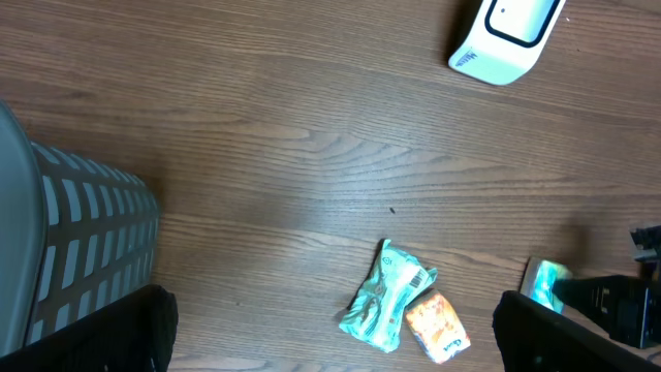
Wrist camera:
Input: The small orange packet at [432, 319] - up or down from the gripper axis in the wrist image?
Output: Down.
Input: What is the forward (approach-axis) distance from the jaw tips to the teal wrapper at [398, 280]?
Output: 0.236 meters.
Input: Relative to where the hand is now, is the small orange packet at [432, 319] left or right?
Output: Right.
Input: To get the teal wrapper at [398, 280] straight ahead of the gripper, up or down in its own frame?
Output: Down.
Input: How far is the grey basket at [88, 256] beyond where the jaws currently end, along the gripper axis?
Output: 0.095 meters.
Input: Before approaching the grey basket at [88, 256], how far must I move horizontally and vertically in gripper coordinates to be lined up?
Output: Left by 0.151 meters; down by 0.057 meters.
